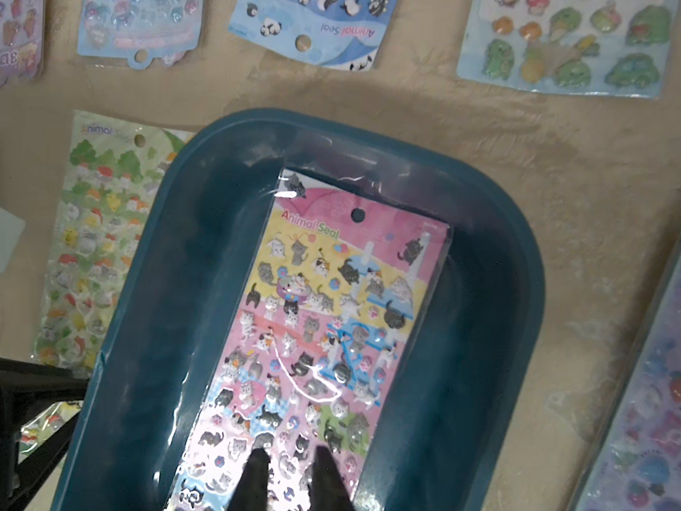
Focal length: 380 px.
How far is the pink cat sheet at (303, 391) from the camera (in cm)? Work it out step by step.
Actual size: about 9.5 cm
Edge pixels: (219, 361), (378, 418)
Apparent size = sqrt((378 - 219)^2 + (418 - 361)^2) = 169 px
Depth = focal length * actual size / apparent size = 380 * 9.5 / 169 = 21.4 cm
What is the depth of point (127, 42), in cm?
26.4
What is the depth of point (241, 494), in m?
0.078
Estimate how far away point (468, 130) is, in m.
0.209
